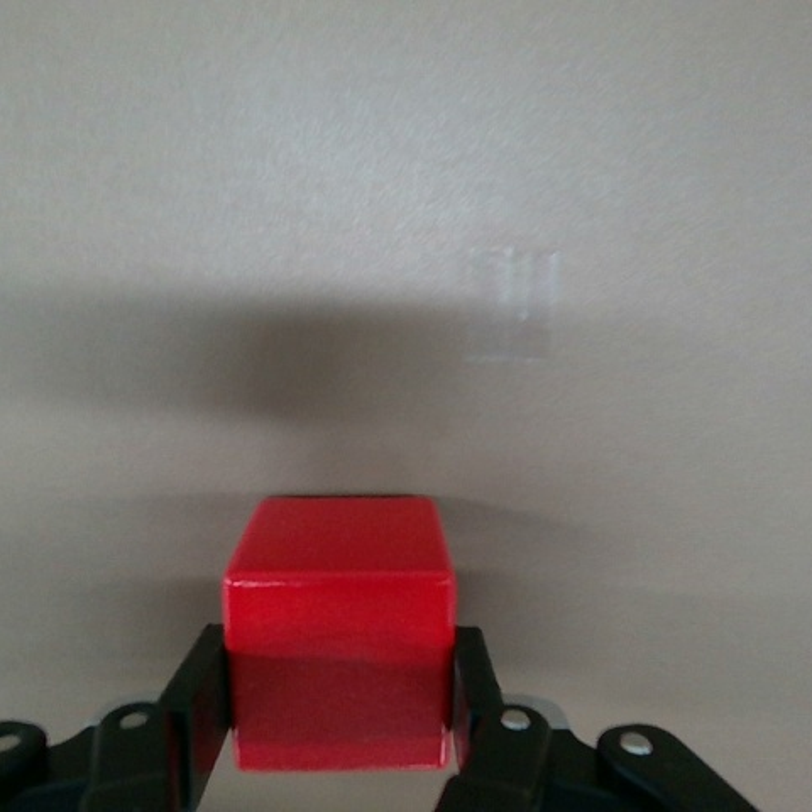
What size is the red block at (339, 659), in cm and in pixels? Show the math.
True size ≈ 6.7 cm
Opposite edges: (339, 496), (339, 770)
Size in pixels = 770 − 496 = 274 px
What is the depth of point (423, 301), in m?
0.176
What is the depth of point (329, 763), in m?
0.150
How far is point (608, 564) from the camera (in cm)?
19.6
